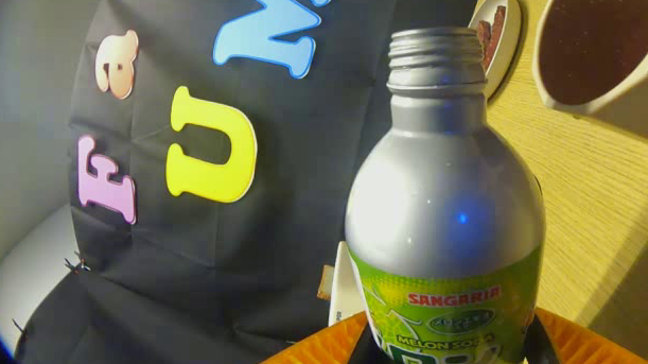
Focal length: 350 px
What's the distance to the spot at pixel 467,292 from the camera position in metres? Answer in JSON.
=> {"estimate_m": 0.081}
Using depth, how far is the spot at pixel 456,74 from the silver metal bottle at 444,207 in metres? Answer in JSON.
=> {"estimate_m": 0.038}
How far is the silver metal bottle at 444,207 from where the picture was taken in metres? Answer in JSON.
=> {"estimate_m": 0.079}
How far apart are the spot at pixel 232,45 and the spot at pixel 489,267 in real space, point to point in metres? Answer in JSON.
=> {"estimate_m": 0.831}
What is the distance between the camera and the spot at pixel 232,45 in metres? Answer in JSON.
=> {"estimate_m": 0.759}
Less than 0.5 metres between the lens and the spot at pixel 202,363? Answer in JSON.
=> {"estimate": false}
